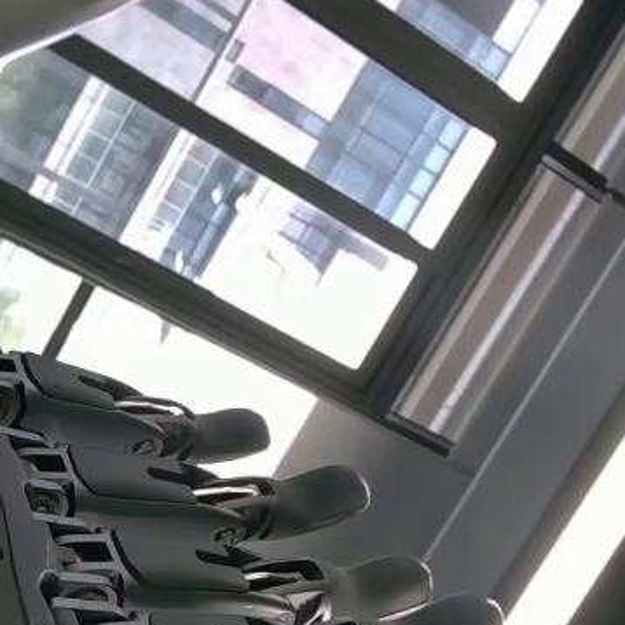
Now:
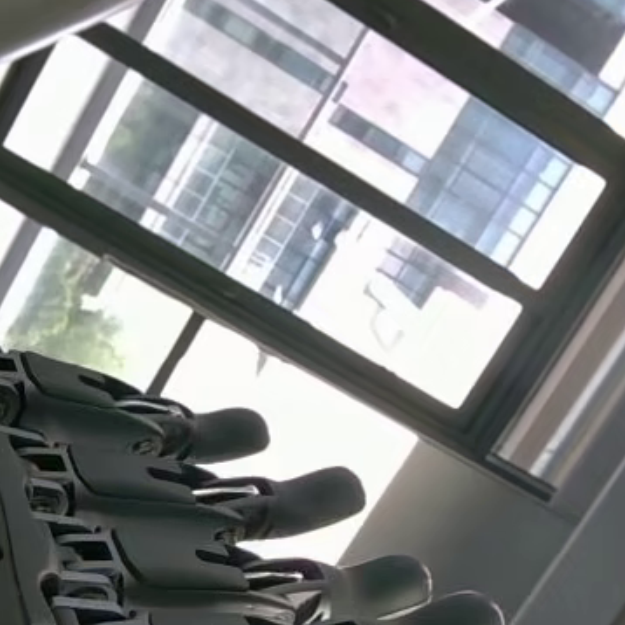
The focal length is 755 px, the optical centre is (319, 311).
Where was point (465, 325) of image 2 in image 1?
[363, 286]
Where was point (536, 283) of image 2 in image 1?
[431, 244]
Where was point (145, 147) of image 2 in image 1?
[31, 109]
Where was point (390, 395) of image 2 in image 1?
[289, 358]
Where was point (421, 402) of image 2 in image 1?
[321, 364]
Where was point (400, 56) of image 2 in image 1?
[296, 16]
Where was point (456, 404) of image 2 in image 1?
[355, 364]
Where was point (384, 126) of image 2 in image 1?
[284, 88]
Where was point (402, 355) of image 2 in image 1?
[301, 318]
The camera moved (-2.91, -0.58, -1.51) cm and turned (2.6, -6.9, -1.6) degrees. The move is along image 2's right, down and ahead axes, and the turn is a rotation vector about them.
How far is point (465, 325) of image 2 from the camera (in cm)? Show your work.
In image 1: (363, 286)
Lens distortion: small
Corrected for the turn = (363, 286) rotated by (-2.6, 6.9, 1.6) degrees = (456, 323)
Disparity in x = 456 - 465 = -9 px, too small to triangulate
Depth by eye ~ 258.4 cm
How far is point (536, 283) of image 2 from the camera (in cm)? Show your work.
In image 1: (431, 244)
Lens distortion: small
Corrected for the turn = (431, 244) rotated by (-2.6, 6.9, 1.6) degrees = (527, 282)
Disparity in x = 527 - 536 = -9 px, too small to triangulate
Depth by eye ~ 253.6 cm
